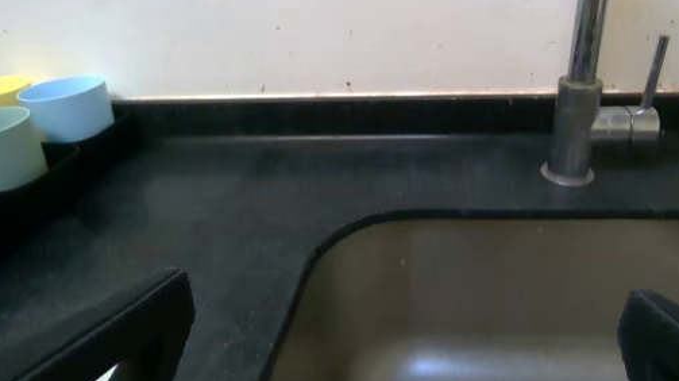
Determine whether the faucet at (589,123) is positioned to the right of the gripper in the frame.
Yep
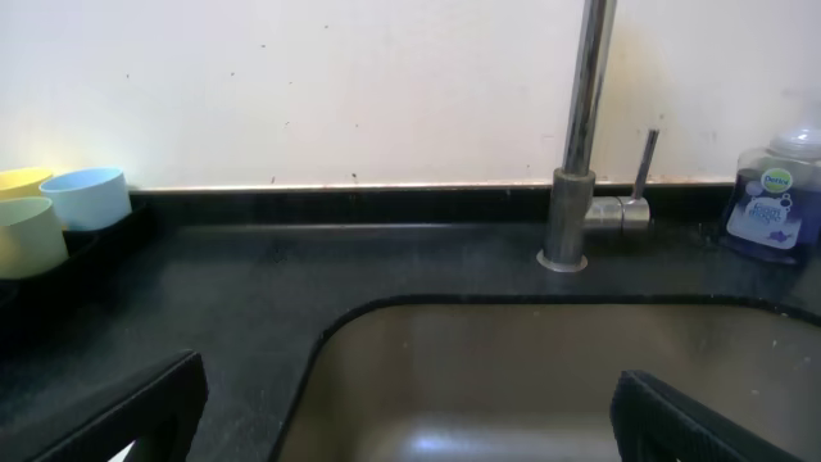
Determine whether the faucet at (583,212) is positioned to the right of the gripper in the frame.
Yep
